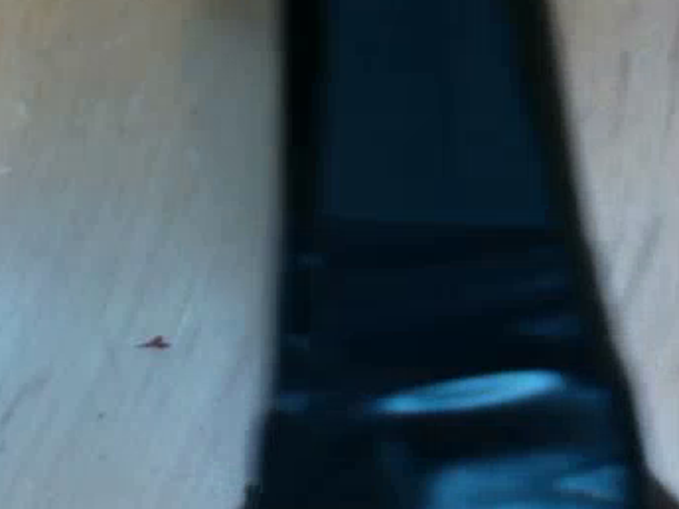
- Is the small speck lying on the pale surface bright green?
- No, it's reddish.
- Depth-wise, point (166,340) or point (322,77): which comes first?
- Point (322,77).
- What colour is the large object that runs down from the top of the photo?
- It is very dark blue, almost black.
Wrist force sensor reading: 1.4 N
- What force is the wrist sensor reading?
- 1.4 N
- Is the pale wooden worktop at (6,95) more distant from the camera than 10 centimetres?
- Yes.
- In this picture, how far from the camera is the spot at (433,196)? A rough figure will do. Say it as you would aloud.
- Nine centimetres.
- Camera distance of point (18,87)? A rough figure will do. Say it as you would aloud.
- Twenty-four centimetres.
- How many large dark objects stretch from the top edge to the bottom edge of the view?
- There is one.
